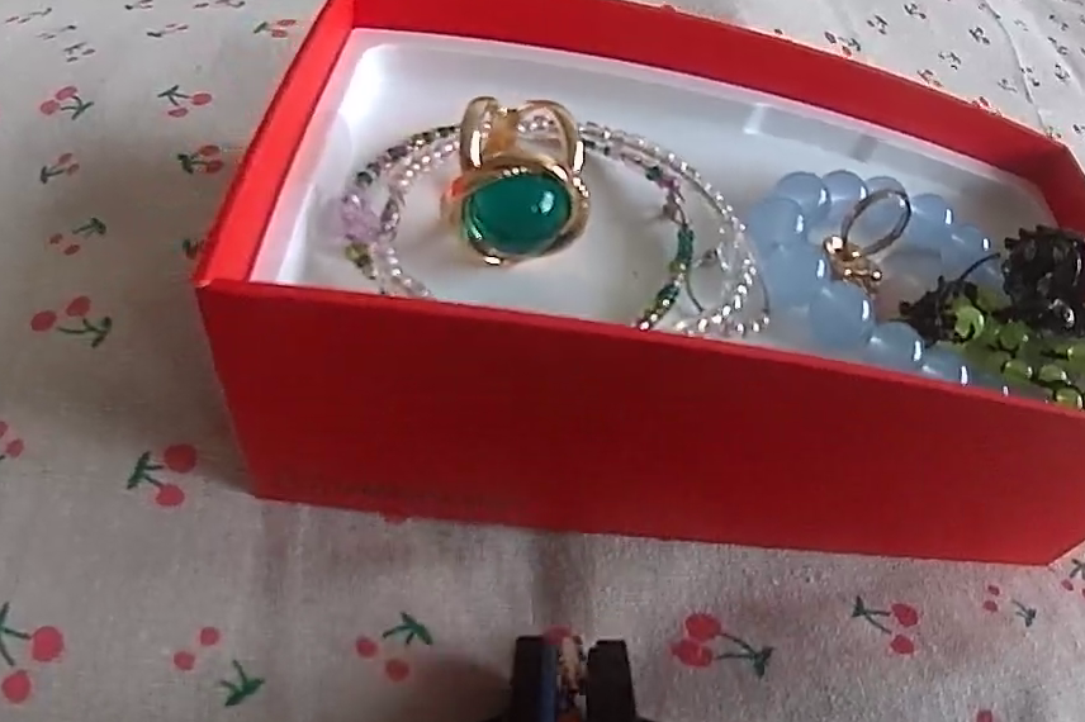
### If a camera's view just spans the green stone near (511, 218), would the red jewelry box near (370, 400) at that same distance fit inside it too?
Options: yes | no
no

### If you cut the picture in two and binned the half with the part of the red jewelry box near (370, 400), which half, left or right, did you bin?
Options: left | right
left

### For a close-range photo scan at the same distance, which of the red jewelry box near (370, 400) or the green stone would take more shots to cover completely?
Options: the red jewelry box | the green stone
the red jewelry box

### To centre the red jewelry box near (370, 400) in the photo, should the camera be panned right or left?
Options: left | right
left

